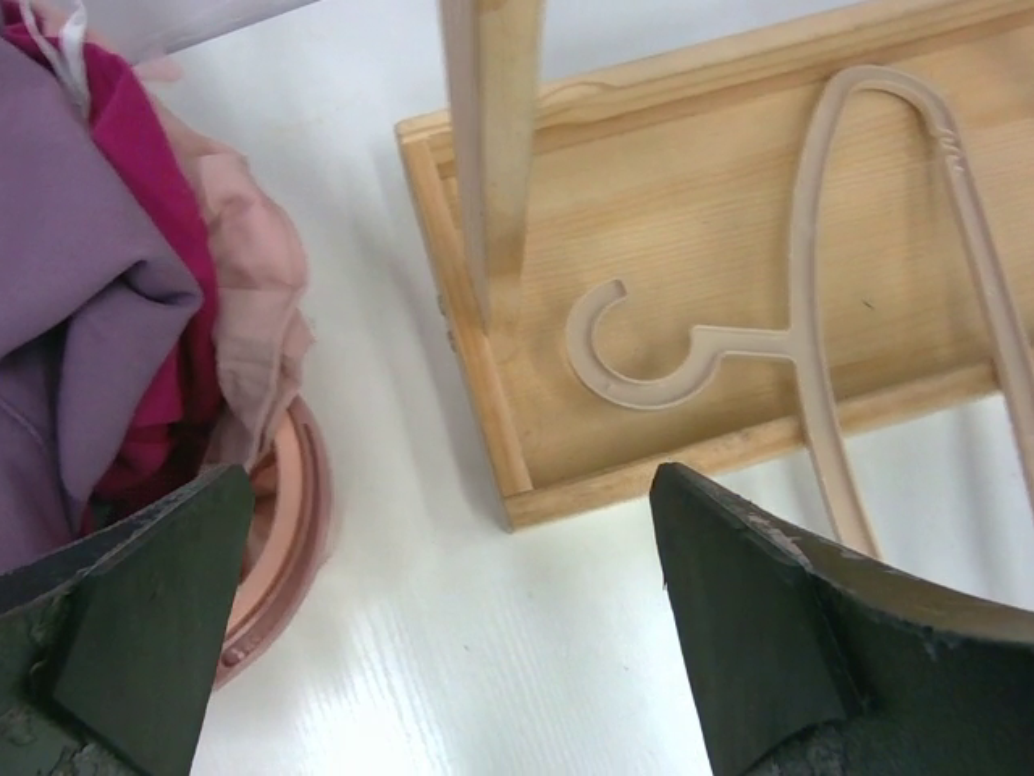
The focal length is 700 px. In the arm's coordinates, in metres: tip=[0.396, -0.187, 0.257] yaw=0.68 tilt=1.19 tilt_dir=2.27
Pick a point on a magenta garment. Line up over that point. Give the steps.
Magenta garment: pixel (155, 464)
Where the gripper would land: (480, 559)
Error right in the picture ≈ -0.113 m
Error up in the picture ≈ 0.024 m
Picture right, in the arm's axes = (cos(yaw), sin(yaw)) = (cos(0.68), sin(0.68)) = (0.778, 0.629)
Picture up, in the arm's axes = (-sin(yaw), cos(yaw)) = (-0.629, 0.778)
Move = error right × picture right + error up × picture up = -0.113 × (0.778, 0.629) + 0.024 × (-0.629, 0.778) = (-0.103, -0.052) m
New position = tip + move = (0.396, -0.187) + (-0.103, -0.052) = (0.293, -0.239) m
Distance to move = √((-0.103)² + (-0.052)²) = 0.115 m
Lined up to begin with (within 0.02 m)? 0.115 ≥ 0.02, so no
